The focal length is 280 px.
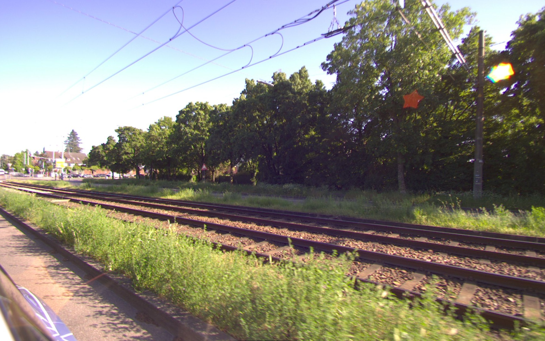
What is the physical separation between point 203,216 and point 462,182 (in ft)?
63.3

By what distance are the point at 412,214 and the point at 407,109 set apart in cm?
1436

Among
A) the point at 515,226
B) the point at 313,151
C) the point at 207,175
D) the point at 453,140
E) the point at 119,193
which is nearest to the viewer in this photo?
the point at 515,226

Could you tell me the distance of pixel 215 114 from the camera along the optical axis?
121ft

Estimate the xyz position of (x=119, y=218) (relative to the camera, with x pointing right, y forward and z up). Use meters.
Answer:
(-5.76, 10.99, -1.86)

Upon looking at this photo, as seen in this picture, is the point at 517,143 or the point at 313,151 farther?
the point at 313,151

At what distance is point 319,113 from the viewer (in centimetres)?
3104

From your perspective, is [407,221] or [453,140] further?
[453,140]

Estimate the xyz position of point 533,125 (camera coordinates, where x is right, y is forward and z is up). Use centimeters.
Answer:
(1821, 1943, 293)

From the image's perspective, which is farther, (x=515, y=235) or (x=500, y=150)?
(x=500, y=150)

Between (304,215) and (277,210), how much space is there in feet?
5.00

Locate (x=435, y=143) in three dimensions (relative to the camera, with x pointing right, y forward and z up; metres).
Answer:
(12.38, 20.91, 1.83)

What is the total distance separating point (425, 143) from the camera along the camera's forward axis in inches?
880

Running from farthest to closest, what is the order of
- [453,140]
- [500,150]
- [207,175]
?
[207,175] → [453,140] → [500,150]

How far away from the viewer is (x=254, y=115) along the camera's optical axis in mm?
28749

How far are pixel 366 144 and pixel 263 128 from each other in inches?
572

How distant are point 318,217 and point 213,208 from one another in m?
5.25

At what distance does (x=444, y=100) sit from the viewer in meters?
20.4

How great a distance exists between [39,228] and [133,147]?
56.6 metres

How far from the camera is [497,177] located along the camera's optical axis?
19464 mm

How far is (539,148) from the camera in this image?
16907mm

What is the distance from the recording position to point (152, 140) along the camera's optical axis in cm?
5038

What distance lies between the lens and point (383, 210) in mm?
9531
